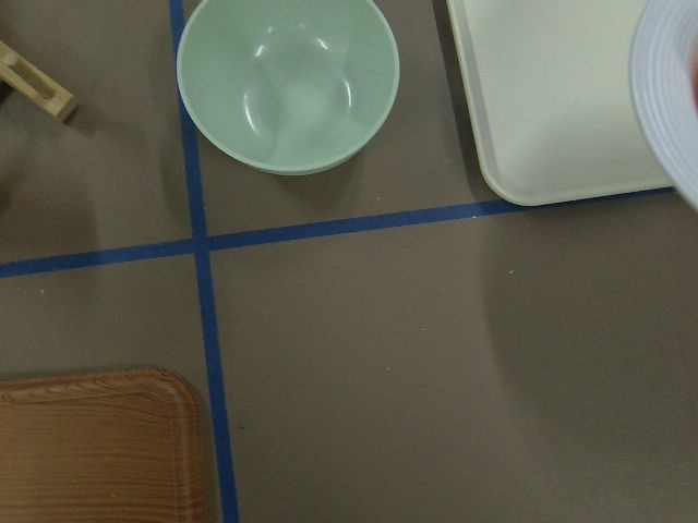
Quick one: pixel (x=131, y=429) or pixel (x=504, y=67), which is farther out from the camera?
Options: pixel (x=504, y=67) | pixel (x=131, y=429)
pixel (x=504, y=67)
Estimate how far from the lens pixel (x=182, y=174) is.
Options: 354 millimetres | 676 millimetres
354 millimetres
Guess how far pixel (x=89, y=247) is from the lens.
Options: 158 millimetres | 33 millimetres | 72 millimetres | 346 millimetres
346 millimetres
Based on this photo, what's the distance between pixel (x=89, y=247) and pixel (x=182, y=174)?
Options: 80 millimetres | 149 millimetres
80 millimetres
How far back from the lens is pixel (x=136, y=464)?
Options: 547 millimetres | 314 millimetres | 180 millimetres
314 millimetres
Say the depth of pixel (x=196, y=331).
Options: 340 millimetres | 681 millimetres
340 millimetres
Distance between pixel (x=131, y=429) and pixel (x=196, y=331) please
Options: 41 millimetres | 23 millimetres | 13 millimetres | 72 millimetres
72 millimetres
